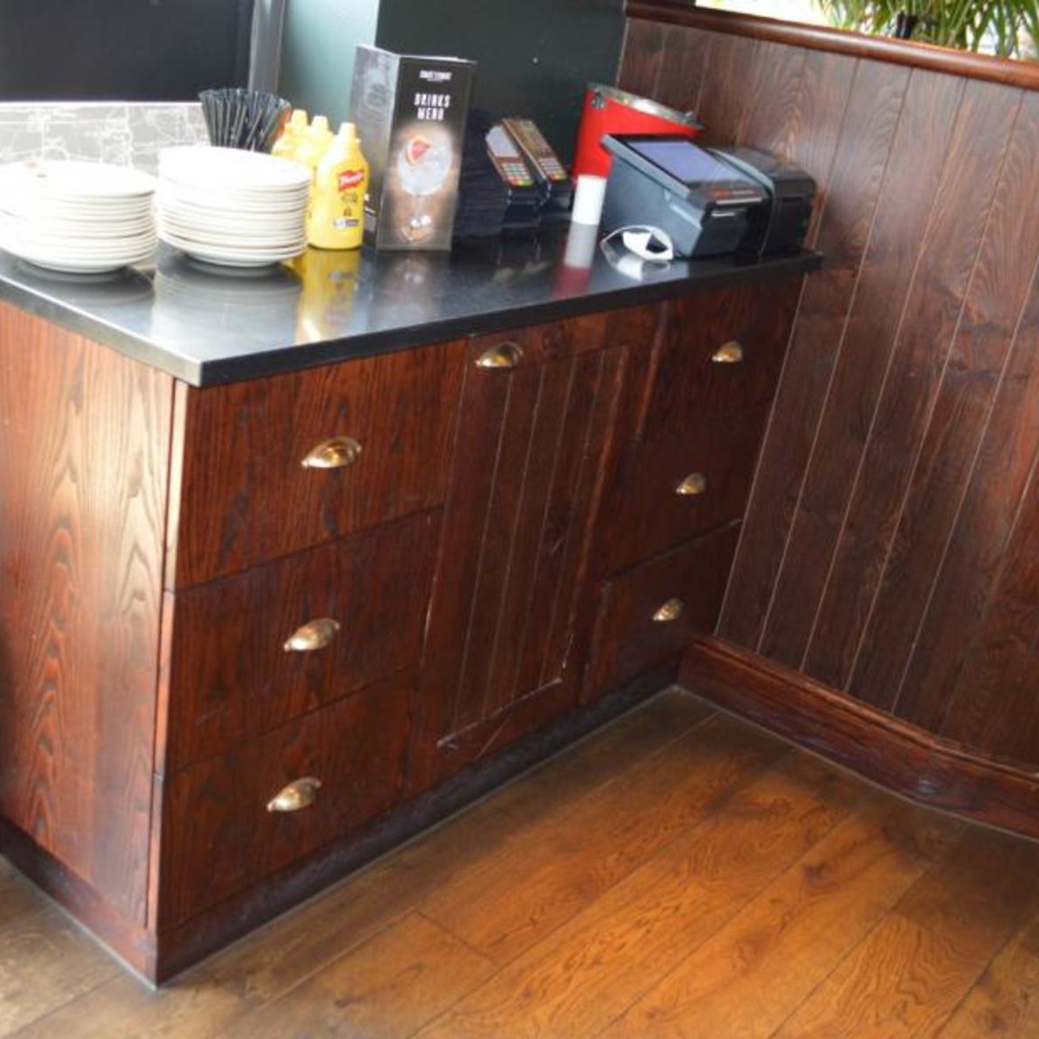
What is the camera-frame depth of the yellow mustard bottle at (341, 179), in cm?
191.4
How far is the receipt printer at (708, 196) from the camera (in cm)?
222.3
